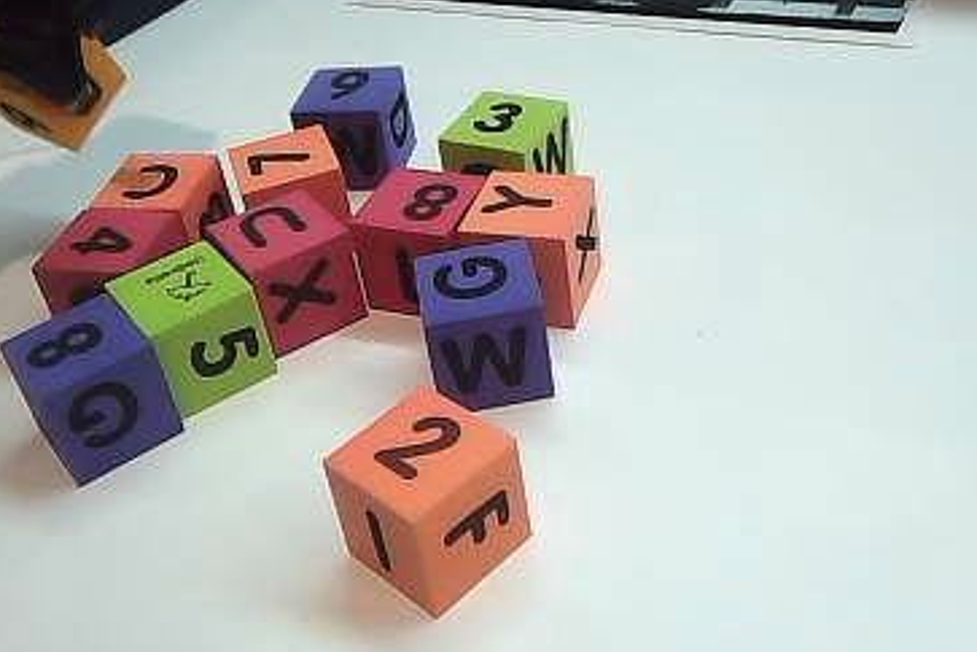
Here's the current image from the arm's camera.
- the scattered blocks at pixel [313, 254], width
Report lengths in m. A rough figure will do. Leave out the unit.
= 0.05
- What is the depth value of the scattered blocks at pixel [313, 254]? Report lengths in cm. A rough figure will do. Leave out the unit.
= 55
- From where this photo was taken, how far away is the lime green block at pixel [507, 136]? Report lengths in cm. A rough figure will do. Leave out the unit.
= 61
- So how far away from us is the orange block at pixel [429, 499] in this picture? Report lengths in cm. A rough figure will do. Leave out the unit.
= 41
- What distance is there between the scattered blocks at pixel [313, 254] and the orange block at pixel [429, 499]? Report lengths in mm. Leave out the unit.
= 175
